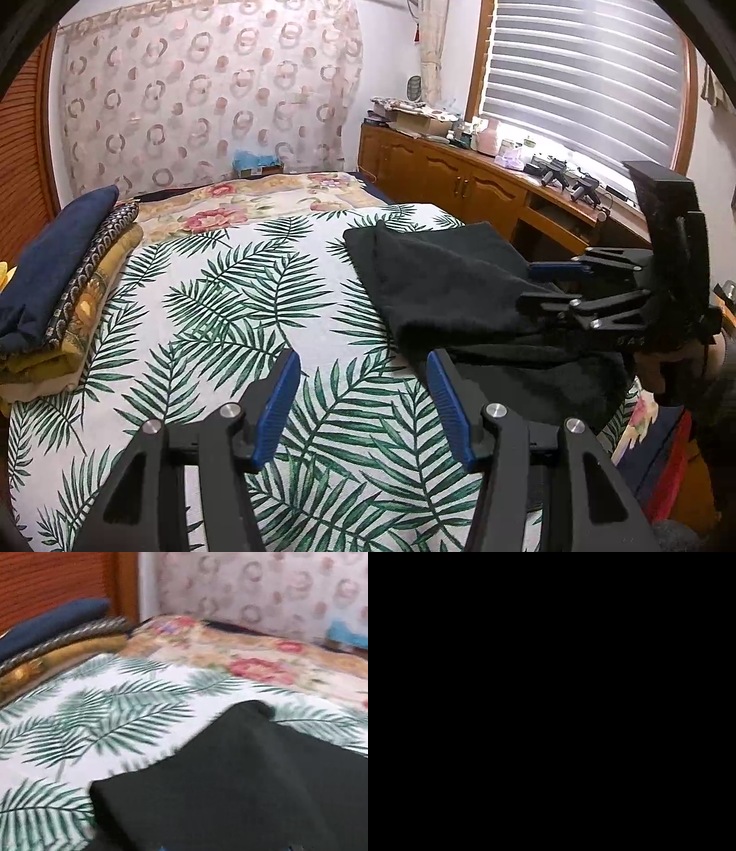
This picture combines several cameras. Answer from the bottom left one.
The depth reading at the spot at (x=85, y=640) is 501 mm.
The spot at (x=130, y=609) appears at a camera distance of 2351 mm.
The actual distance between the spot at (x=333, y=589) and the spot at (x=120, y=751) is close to 1942 mm.
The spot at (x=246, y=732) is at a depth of 253 mm.
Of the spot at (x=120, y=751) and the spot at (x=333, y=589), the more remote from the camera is the spot at (x=333, y=589).
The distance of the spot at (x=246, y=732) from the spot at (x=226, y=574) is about 2036 mm.
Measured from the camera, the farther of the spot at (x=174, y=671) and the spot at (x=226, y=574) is the spot at (x=226, y=574).
